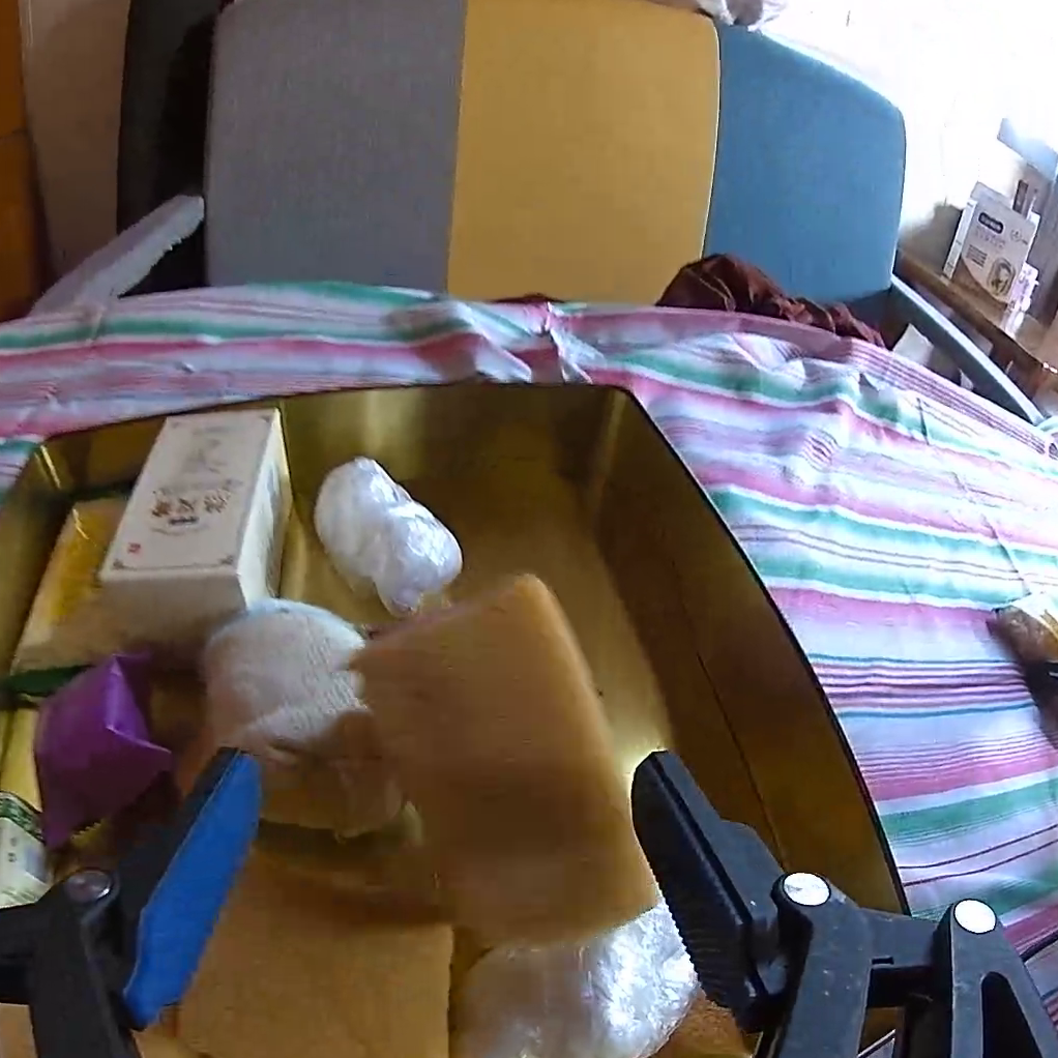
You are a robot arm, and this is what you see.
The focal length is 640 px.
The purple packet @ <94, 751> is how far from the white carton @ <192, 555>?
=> Around 7.1 cm.
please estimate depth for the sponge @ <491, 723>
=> Around 12.7 cm.
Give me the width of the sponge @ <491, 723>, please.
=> Around 4.3 cm.
